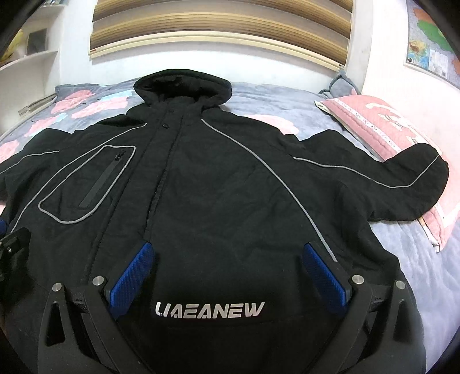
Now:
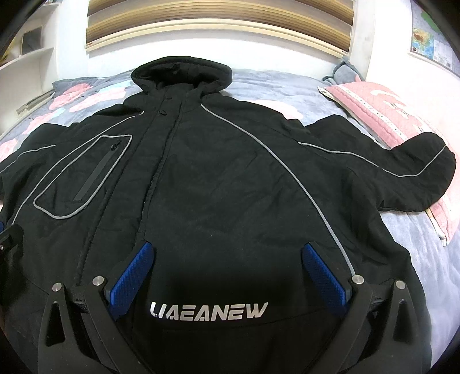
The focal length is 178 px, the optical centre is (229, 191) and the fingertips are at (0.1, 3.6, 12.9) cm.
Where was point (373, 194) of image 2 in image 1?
[363, 205]
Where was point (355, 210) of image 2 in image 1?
[346, 221]
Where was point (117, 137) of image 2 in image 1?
[121, 147]
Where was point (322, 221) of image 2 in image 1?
[314, 231]
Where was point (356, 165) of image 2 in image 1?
[348, 178]
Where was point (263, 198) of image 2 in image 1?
[260, 209]
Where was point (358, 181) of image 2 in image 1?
[349, 194]
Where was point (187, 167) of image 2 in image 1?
[189, 179]
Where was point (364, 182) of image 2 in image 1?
[355, 194]
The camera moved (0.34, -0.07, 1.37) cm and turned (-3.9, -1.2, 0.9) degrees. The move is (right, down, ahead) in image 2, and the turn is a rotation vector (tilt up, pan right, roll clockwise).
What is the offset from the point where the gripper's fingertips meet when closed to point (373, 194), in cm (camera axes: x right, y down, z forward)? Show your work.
In image 1: (363, 205)
Lens distortion: too large to triangulate
Depth by eye ≈ 14.9 cm
Right of the camera ≈ 15.8 cm
Down from the camera ≈ 0.3 cm
Offset = (right, down, depth) − fingertips = (15.8, 0.3, 14.9) − (0.1, 3.6, 12.9) = (15.7, -3.3, 2.0) cm
Between the fingers? no
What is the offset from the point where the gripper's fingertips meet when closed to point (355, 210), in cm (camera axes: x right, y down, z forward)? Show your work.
In image 1: (346, 221)
Lens distortion: too large to triangulate
Depth by eye ≈ 14.1 cm
Right of the camera ≈ 12.3 cm
Down from the camera ≈ 1.8 cm
Offset = (right, down, depth) − fingertips = (12.3, 1.8, 14.1) − (0.1, 3.6, 12.9) = (12.2, -1.8, 1.2) cm
Between the fingers? no
